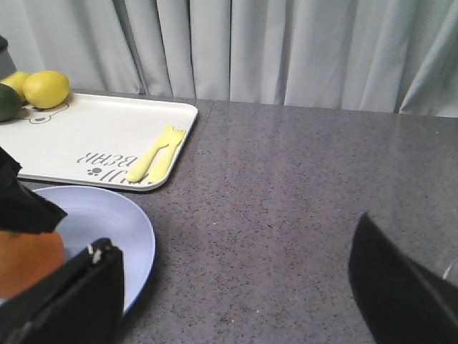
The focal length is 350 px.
Prompt: how far forward must the claw go to be level with the orange @ (29, 256)
In centimetres, please.
Response: 16.2cm.

Prompt: How far left or right should I steer the arm to line up with the plate @ (101, 213) (centimetres)?
Response: 15.3cm to the left.

Prompt: You're trying to reach the pale yellow utensil @ (137, 172). Move left or right?
Response: Left.

Prompt: What side-to-side motion aligns the claw with the orange @ (29, 256) (centimetres)?
Response: 17.5cm to the left.

Prompt: how far forward must the claw go to be level with the plate @ (101, 213)
In centimetres, please.
Response: 27.3cm.

Prompt: Does the TCP fall short of the pale yellow utensil @ (137, 172) after 66cm along its heading? (yes/no)
Response: No.

